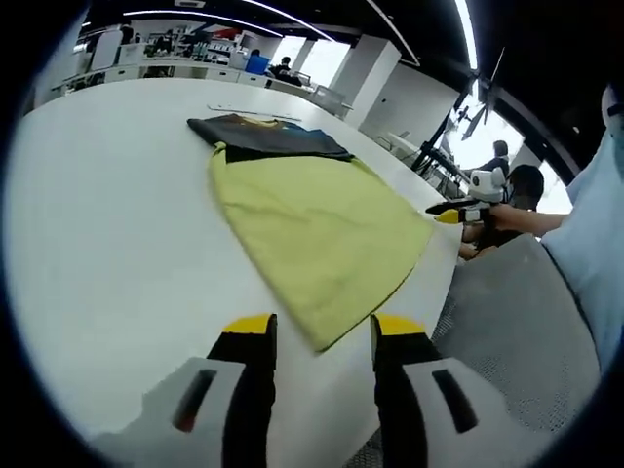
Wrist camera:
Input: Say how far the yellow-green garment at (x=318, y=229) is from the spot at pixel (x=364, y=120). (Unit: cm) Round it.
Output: 525 centimetres
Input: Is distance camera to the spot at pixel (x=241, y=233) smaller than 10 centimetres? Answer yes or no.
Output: no
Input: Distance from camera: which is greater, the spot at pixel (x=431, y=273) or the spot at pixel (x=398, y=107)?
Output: the spot at pixel (x=398, y=107)
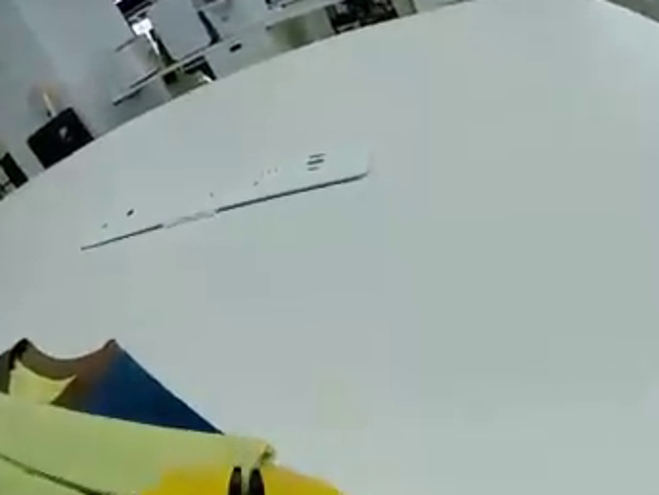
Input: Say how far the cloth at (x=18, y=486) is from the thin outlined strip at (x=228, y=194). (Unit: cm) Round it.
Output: 26 centimetres
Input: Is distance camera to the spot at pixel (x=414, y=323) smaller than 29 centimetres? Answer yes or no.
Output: yes
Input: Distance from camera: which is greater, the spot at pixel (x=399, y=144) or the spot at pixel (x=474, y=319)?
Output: the spot at pixel (x=399, y=144)
